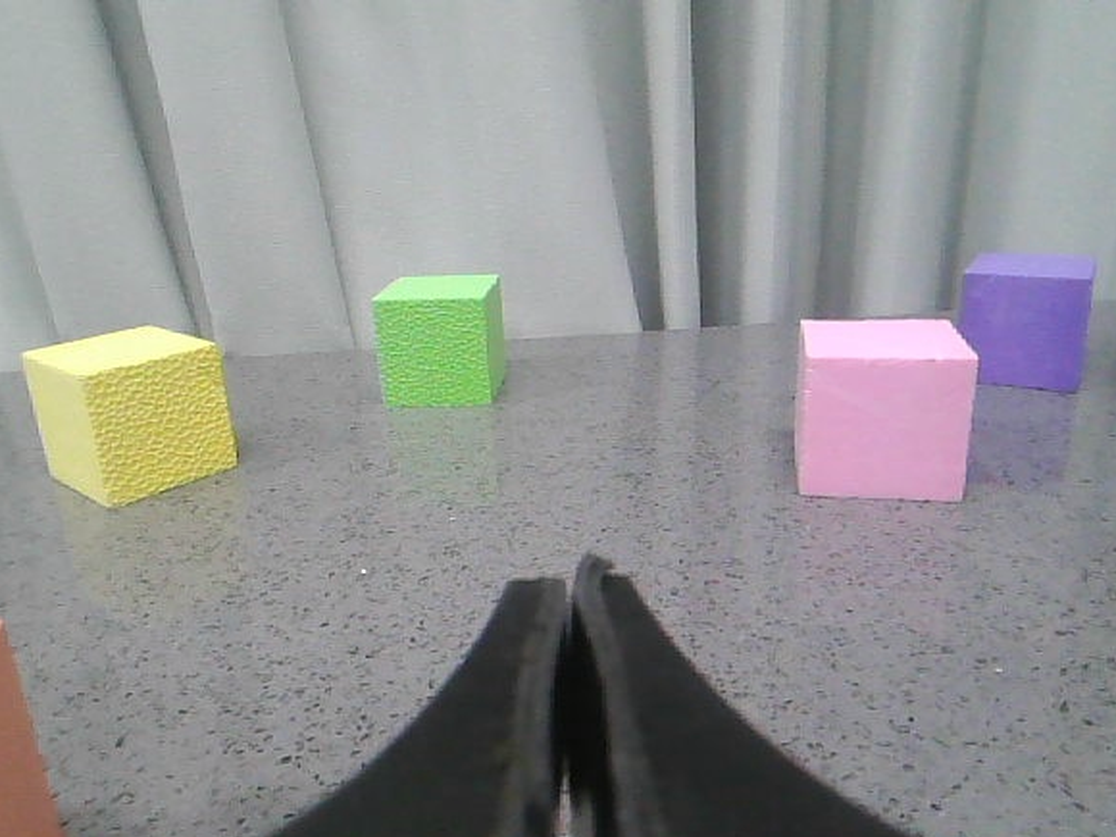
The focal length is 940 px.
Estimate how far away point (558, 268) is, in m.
0.635
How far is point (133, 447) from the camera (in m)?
0.404
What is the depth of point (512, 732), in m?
0.079
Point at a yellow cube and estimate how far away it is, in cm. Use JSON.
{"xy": [129, 408], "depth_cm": 39.9}
